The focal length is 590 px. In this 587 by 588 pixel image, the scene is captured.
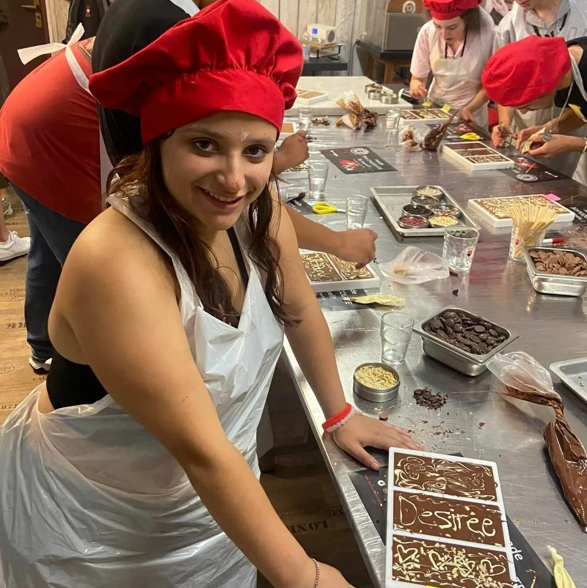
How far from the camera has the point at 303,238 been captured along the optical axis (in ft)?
5.21

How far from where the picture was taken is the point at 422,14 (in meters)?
4.53

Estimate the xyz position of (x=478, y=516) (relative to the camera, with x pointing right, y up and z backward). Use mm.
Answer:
(302, -363, -983)

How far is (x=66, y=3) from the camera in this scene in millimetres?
4559

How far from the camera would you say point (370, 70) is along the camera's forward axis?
5.28 metres

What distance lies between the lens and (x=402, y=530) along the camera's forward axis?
37.5 inches

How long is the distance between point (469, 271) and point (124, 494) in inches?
45.9

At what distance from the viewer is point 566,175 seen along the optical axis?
2.66 metres

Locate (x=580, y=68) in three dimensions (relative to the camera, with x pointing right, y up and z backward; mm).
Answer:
(1097, 861, -2262)

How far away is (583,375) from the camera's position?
134 centimetres

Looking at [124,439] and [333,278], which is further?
[333,278]

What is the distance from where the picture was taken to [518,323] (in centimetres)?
154

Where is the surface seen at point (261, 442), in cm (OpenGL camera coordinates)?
(-11, -52, -209)

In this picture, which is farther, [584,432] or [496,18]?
[496,18]

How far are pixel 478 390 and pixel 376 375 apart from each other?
0.74 ft

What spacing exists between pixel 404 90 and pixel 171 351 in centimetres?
339

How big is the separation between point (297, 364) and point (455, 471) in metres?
0.44

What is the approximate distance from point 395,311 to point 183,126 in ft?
2.83

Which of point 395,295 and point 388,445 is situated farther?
point 395,295

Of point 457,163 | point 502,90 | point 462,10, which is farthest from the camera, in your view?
point 462,10

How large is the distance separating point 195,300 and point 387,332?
0.55m

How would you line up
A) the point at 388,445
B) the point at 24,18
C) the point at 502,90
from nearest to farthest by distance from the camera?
1. the point at 388,445
2. the point at 502,90
3. the point at 24,18

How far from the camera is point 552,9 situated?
9.80ft
